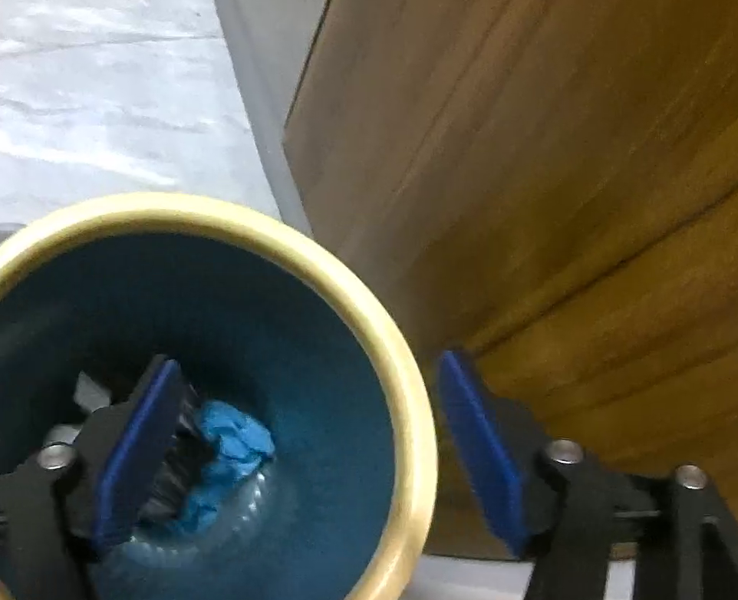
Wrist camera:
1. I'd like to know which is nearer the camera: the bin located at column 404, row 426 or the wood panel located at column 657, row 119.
the wood panel
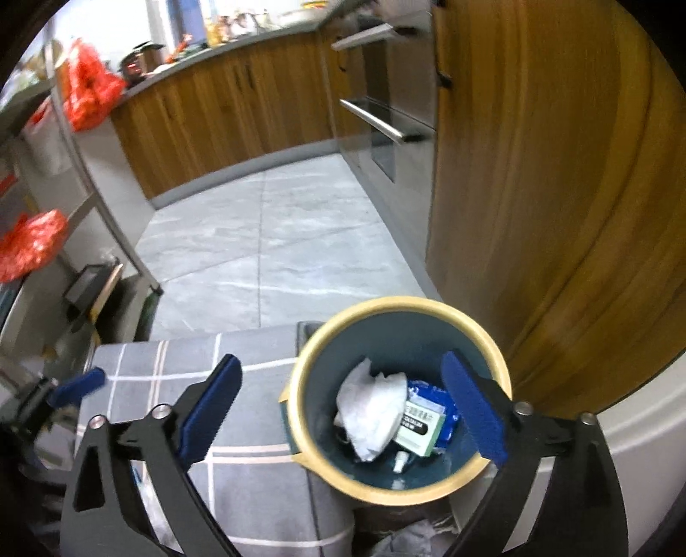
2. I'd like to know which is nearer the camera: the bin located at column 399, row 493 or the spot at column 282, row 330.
the bin located at column 399, row 493
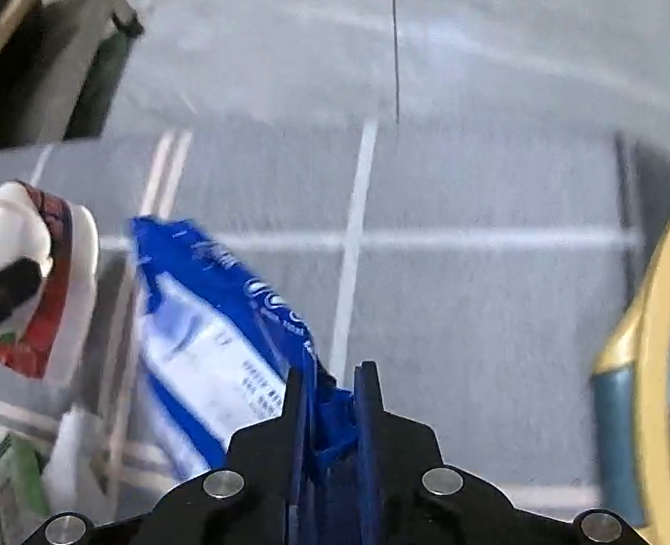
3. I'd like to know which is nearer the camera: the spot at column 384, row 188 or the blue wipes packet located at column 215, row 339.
the blue wipes packet located at column 215, row 339
